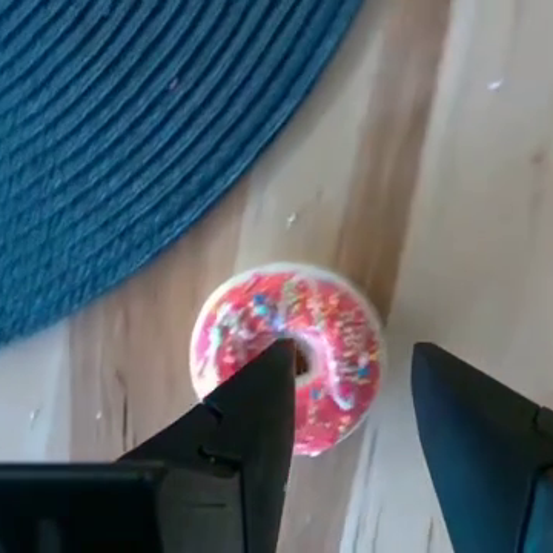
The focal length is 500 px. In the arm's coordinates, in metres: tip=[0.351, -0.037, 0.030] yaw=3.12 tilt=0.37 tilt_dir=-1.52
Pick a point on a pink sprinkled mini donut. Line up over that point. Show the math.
Pink sprinkled mini donut: pixel (343, 346)
Where the gripper would land: (362, 361)
Gap right in the picture ≈ -0.004 m
Gap up in the picture ≈ 0.004 m
Picture right, in the arm's axes = (cos(yaw), sin(yaw)) = (cos(3.12), sin(3.12)) = (-1.000, 0.022)
Picture up, in the arm's axes = (-sin(yaw), cos(yaw)) = (-0.022, -1.000)
Move = gap right · picture right + gap up · picture up = -0.004 · (-1.000, 0.022) + 0.004 · (-0.022, -1.000) = (0.004, -0.004) m
Goal = tip + move = (0.351, -0.037) + (0.004, -0.004) = (0.355, -0.041) m
Distance to move = √(0.004² + (-0.004)²) = 0.006 m
Lined up already (within 0.02 m)? 0.006 < 0.02, so yes
